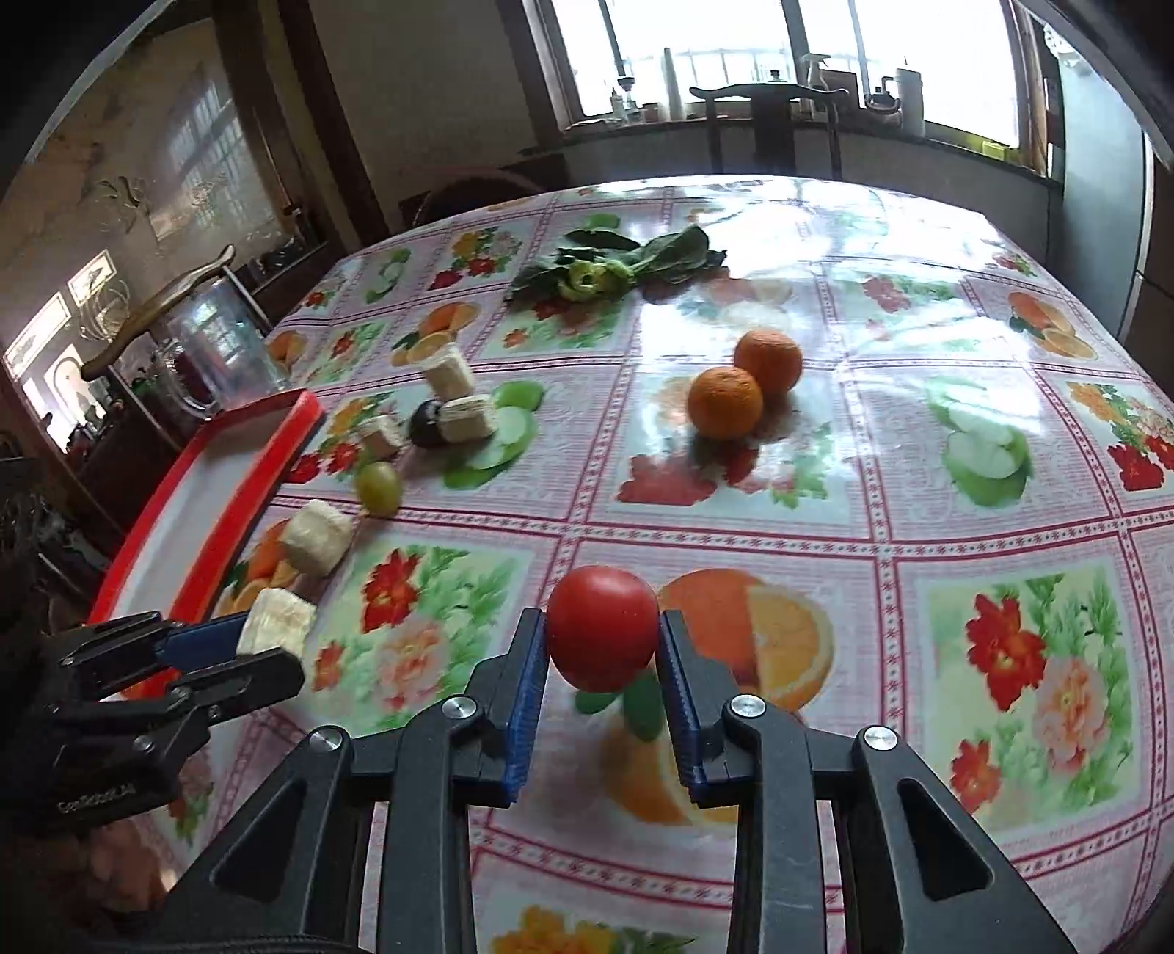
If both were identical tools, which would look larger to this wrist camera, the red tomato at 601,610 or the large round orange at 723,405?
the red tomato
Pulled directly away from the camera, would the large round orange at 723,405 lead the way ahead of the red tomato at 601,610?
yes
